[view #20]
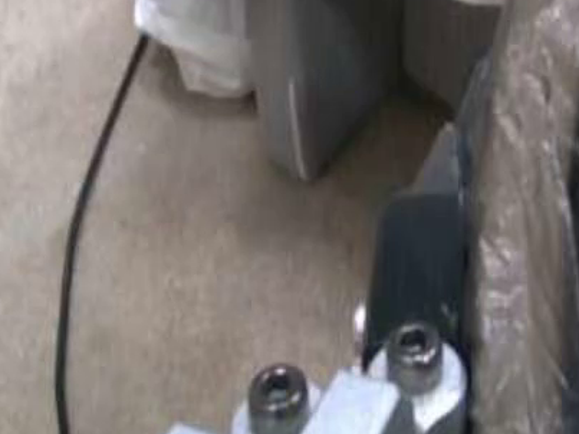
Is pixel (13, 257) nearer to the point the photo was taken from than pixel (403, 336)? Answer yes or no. no
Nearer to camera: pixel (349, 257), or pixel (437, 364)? pixel (437, 364)
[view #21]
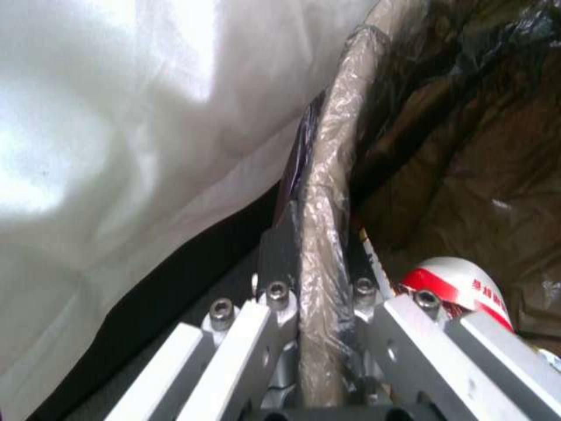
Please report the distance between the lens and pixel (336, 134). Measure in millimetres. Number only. 115
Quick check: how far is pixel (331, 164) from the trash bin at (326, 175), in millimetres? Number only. 4
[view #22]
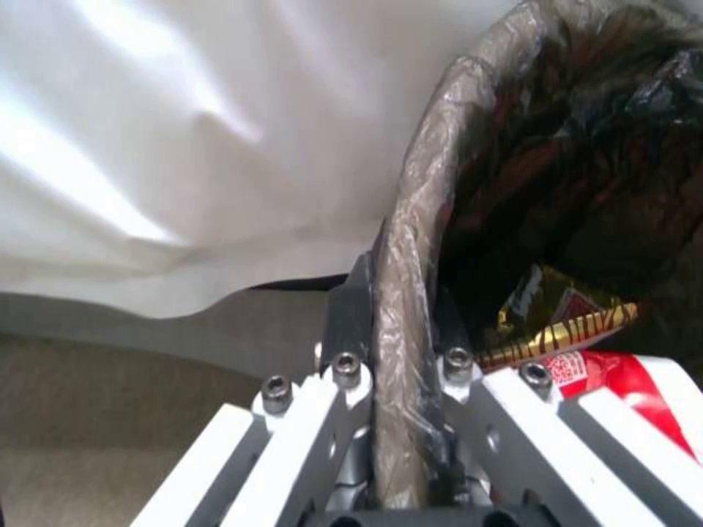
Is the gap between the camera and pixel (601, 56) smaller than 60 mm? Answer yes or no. no
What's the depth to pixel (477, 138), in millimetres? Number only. 132
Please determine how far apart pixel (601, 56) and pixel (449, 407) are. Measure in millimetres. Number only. 133
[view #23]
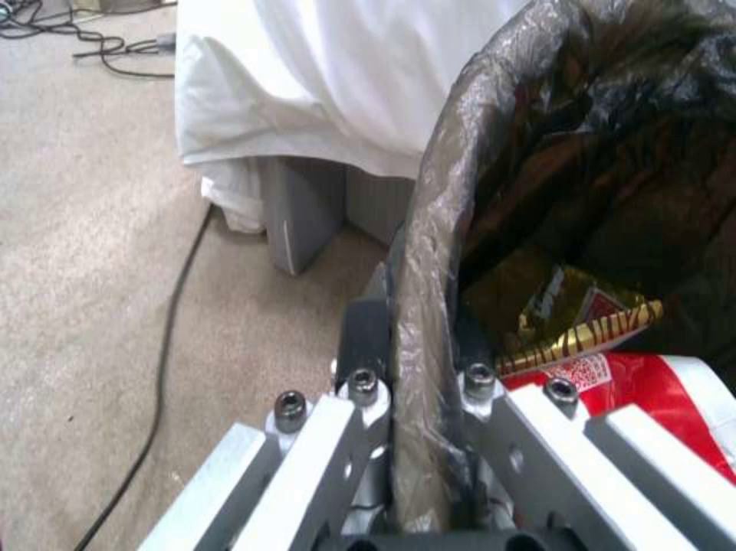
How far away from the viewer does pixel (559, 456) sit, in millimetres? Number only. 71
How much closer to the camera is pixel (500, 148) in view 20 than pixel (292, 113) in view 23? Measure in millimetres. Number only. 179
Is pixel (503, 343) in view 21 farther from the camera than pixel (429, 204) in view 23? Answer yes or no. no
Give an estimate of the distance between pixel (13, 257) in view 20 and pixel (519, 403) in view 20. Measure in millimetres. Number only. 489
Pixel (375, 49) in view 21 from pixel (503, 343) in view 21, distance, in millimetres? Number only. 98
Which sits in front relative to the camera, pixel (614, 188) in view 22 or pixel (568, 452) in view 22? pixel (568, 452) in view 22
